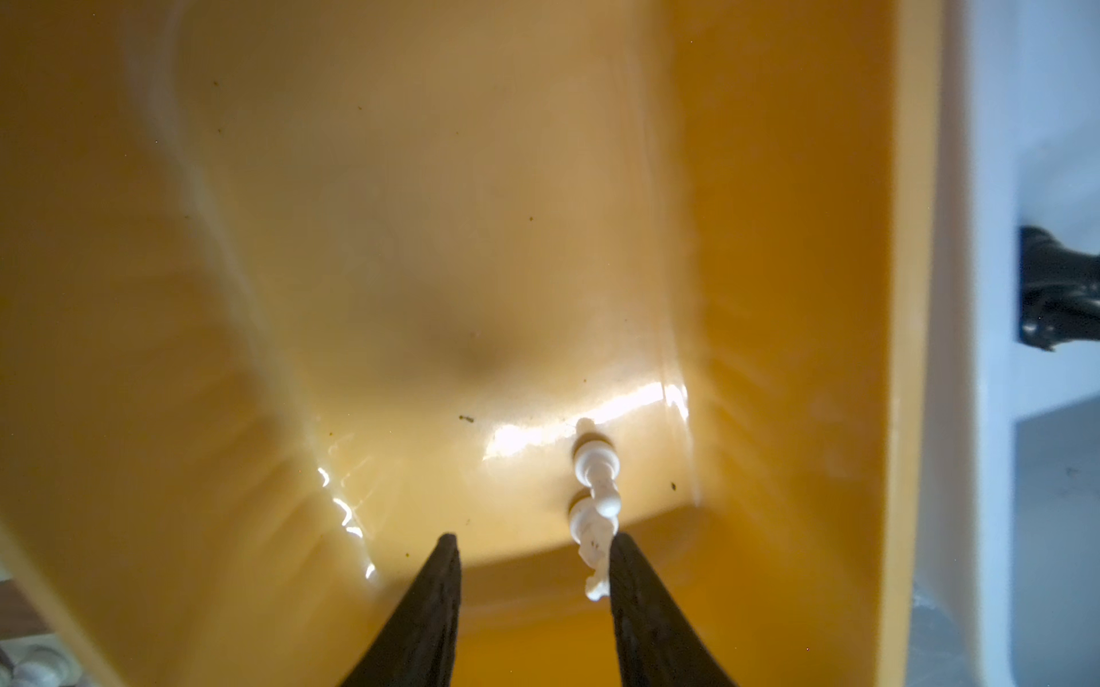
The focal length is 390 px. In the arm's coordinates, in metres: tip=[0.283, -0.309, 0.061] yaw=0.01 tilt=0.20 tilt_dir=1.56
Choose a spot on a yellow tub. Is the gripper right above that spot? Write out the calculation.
Yellow tub: pixel (380, 237)
Where the gripper would land: (533, 455)
Gap right in the image ≈ -0.046 m
Gap up in the image ≈ 0.070 m
Image right, in the arm's axes = (cos(yaw), sin(yaw)) = (cos(0.01), sin(0.01)) = (1.000, 0.010)
Image up, in the arm's axes = (-sin(yaw), cos(yaw)) = (-0.010, 1.000)
Move = gap right × image right + gap up × image up = -0.046 × (1.000, 0.010) + 0.070 × (-0.010, 1.000) = (-0.047, 0.070) m
New position = tip + move = (0.283, -0.309) + (-0.047, 0.070) = (0.236, -0.239) m
Distance to move = √((-0.047)² + 0.070²) = 0.084 m
Lined up (within 0.02 m)? 0.084 ≥ 0.02, so no
